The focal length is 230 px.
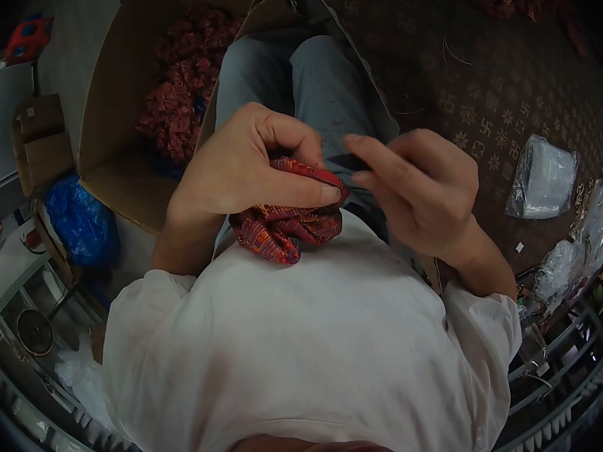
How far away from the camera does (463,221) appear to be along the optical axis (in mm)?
117

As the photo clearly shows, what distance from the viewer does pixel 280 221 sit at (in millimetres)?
164

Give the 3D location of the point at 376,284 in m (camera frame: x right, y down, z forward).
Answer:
(0.060, 0.047, 0.175)

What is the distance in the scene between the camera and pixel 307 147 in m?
0.137

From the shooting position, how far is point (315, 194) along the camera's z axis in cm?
13.8

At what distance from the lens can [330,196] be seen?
0.474 feet

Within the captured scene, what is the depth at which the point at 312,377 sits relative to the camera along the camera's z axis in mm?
133

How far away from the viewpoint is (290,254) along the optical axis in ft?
0.540

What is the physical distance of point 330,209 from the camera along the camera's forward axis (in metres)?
0.172

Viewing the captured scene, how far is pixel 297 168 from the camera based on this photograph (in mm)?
139

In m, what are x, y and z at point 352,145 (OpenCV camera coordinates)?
(0.031, -0.049, 0.132)
